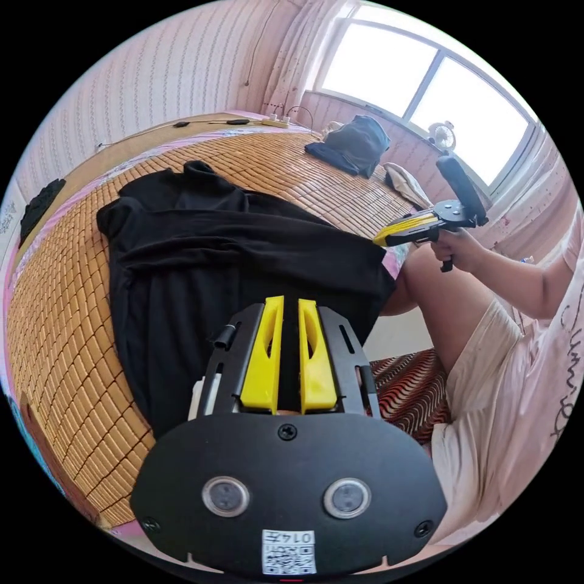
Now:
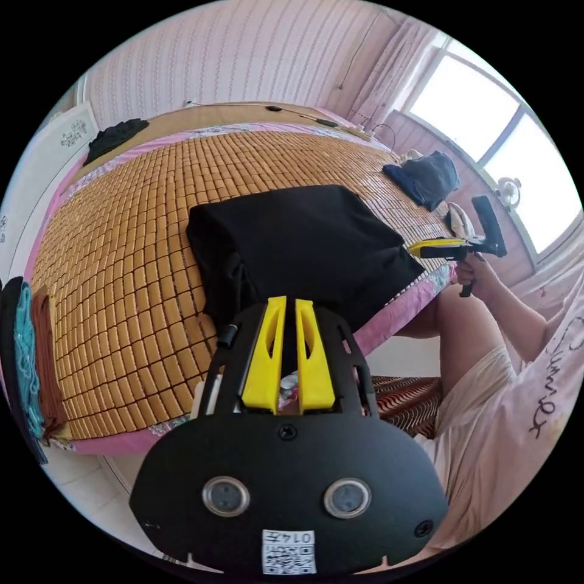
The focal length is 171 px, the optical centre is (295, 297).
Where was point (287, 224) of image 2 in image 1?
[200, 249]
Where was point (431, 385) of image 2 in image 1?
[430, 363]
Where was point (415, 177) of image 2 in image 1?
[342, 148]
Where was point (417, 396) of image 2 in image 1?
[421, 381]
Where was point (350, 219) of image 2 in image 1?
[278, 215]
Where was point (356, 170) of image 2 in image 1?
[275, 159]
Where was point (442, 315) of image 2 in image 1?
[415, 285]
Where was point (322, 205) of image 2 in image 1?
[239, 210]
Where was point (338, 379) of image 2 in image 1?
on the gripper
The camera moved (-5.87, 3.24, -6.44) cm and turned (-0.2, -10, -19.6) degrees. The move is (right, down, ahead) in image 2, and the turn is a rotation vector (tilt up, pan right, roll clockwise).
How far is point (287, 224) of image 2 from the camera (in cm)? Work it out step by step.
Match in image 1: (200, 249)
Lens distortion: too large to triangulate
Depth ≈ 33.7 cm
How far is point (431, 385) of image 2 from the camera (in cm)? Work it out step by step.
Match in image 1: (430, 363)
Lens distortion: too large to triangulate
Depth ≈ 35.3 cm
